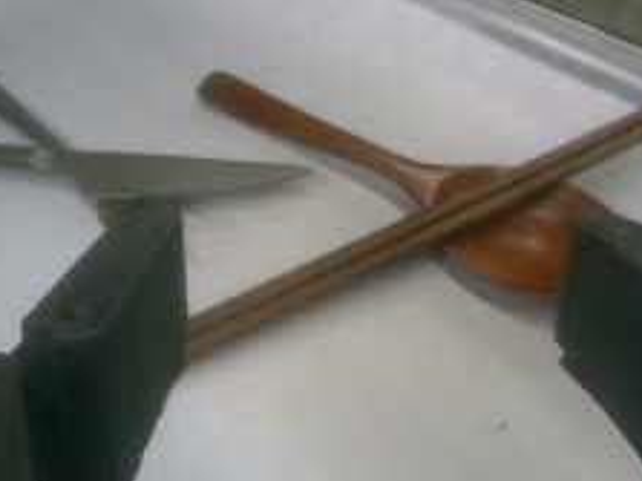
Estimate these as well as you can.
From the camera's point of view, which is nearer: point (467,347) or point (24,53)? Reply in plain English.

Point (467,347) is nearer the lens.

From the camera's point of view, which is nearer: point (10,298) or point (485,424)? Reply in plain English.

Point (485,424) is nearer the lens.

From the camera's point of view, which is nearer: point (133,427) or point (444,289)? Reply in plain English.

Point (133,427) is nearer the lens.

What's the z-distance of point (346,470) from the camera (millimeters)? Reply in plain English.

It's about 190 mm away.

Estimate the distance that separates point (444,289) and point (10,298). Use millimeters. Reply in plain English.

170 mm

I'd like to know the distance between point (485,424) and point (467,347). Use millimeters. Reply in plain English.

Around 24 mm, point to point.

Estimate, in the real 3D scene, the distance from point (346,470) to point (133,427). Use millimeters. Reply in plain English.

I get 126 mm.

